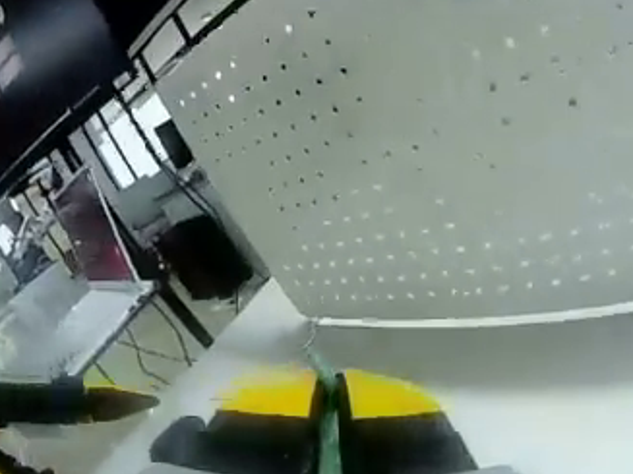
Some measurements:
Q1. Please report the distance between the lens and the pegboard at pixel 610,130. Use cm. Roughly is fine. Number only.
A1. 21

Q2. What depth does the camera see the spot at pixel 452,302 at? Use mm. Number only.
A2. 396

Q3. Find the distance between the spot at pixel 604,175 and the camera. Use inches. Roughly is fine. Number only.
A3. 9

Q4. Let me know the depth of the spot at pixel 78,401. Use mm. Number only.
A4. 206

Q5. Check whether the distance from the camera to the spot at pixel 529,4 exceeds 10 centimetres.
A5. yep

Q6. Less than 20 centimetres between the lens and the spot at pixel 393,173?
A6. nope

